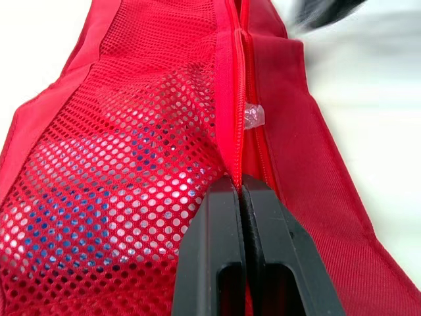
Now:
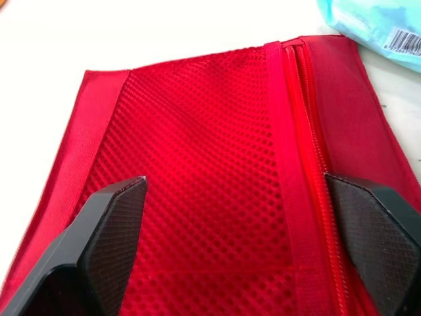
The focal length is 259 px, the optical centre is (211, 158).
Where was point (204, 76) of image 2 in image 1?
out of view
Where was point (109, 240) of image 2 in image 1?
on the gripper
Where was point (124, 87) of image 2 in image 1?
out of view
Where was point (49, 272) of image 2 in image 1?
on the gripper
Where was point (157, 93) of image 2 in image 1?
out of view
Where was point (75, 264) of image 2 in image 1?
on the gripper
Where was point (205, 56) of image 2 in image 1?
out of view
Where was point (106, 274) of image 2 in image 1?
on the gripper
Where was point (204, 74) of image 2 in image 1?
out of view
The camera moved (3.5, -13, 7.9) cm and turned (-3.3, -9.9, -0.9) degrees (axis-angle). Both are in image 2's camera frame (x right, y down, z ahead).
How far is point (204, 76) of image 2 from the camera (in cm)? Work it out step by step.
Match in image 1: out of view, so can't triangulate
Depth by eye ≈ 15.0 cm
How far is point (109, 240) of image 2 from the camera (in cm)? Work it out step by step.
Match in image 1: it moves with the camera, so can't triangulate
Depth by eye ≈ 6.7 cm
